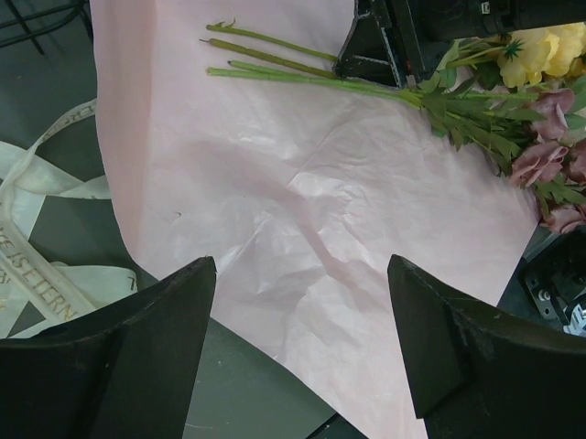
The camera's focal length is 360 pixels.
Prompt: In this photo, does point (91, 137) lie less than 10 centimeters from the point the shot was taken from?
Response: No.

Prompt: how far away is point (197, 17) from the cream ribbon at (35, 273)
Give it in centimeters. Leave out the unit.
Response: 23.4

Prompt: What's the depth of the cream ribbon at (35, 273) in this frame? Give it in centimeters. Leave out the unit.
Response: 23.3

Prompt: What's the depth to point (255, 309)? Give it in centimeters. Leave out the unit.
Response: 26.5

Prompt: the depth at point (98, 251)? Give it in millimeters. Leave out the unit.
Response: 263

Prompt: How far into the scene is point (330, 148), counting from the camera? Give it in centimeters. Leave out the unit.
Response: 33.7

